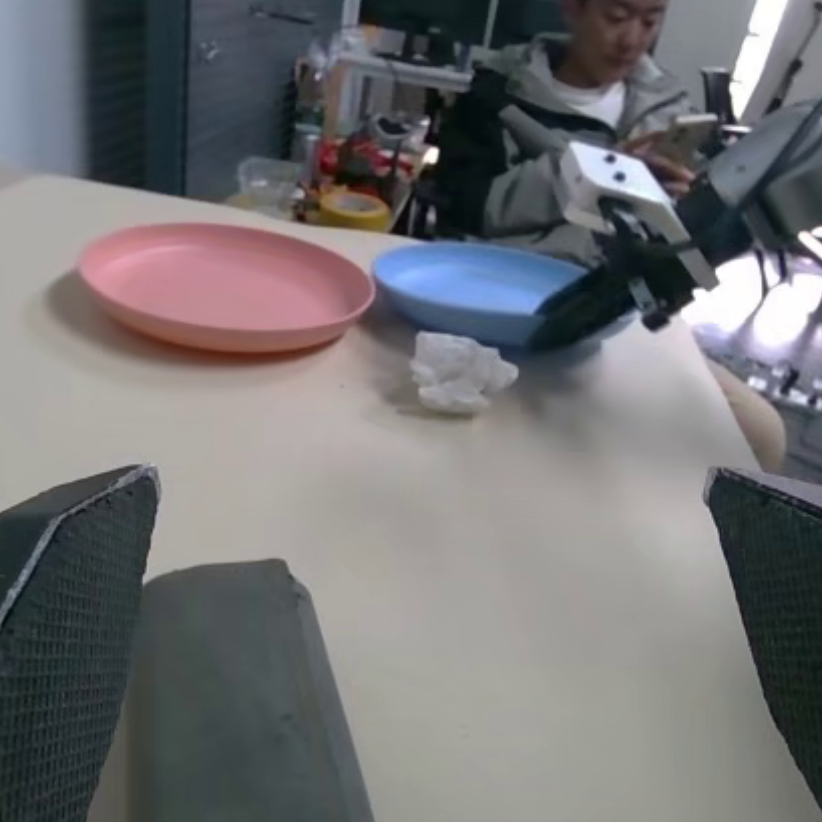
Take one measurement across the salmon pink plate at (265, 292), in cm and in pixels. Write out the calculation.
Real size: about 19.1 cm
Opposite edges: (81, 272), (369, 304)
Apparent size = sqrt((369 - 81)^2 + (304 - 272)^2) = 290 px
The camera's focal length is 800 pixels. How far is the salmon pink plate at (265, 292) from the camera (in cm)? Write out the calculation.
Distance from the camera = focal length * real size / apparent size = 800 * 19.1 / 290 = 52.7 cm
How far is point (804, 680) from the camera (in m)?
0.080
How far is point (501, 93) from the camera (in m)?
1.289
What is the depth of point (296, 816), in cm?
19.2
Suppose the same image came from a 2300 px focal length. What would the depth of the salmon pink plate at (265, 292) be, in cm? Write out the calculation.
Distance from the camera = focal length * real size / apparent size = 2300 * 19.1 / 290 = 151.5 cm
